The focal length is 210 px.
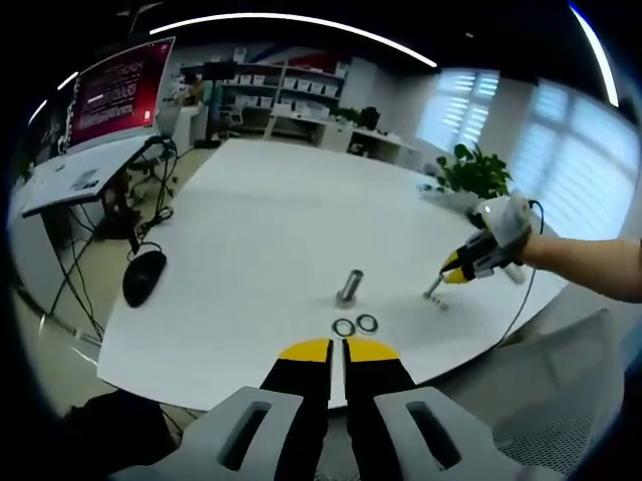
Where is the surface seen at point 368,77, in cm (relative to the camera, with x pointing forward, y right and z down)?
(408.3, 87.7, -420.2)

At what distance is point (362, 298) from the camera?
358 millimetres

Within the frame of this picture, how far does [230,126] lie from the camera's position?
3.765 meters

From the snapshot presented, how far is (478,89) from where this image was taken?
2.242 meters

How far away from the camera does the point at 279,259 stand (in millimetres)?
381

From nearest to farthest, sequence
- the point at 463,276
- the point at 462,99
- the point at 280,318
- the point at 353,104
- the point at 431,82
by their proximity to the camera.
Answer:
the point at 280,318
the point at 463,276
the point at 462,99
the point at 431,82
the point at 353,104

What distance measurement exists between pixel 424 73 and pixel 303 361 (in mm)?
5652

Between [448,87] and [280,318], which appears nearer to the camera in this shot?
[280,318]

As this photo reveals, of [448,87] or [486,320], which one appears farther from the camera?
[448,87]

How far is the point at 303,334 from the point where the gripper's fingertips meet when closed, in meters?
0.175

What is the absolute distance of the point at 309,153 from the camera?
100.5cm

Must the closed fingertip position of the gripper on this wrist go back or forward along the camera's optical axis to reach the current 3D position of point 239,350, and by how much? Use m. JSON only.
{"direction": "forward", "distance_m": 0.106}

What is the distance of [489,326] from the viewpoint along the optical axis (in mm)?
363

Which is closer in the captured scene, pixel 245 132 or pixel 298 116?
pixel 298 116

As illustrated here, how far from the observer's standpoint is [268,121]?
4386 millimetres

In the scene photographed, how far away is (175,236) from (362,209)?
505mm

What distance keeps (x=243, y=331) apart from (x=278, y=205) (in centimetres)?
35.0

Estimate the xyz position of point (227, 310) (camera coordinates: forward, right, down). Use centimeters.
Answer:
(27.0, -15.4, 9.5)

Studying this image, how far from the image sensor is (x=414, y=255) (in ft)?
1.666

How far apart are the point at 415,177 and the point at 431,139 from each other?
3.170m

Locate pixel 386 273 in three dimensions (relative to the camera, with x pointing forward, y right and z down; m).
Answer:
(0.426, 0.109, 0.059)

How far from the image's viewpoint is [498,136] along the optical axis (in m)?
2.142

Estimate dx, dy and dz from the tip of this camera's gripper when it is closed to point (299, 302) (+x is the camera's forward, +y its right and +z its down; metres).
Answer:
(0.195, -0.051, 0.039)

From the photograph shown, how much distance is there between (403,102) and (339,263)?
18.011 ft

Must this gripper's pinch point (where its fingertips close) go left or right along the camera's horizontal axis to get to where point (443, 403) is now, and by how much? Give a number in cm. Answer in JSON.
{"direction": "right", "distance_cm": 3.9}

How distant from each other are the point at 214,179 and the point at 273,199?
0.224m

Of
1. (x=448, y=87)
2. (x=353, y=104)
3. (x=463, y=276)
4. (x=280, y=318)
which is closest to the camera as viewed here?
(x=280, y=318)
